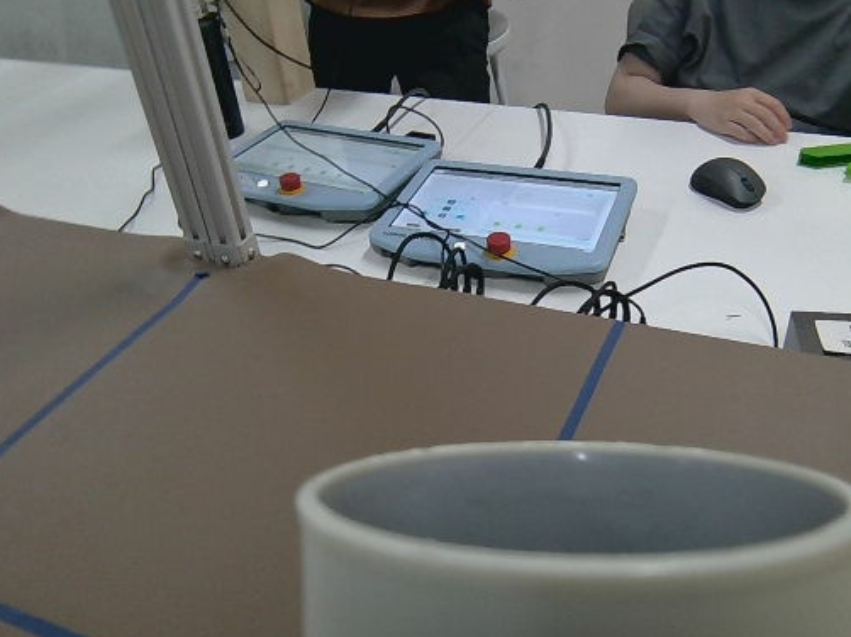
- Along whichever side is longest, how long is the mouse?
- approx. 9.4 cm
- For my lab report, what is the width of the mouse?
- approx. 6.1 cm
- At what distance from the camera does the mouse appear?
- approx. 103.6 cm
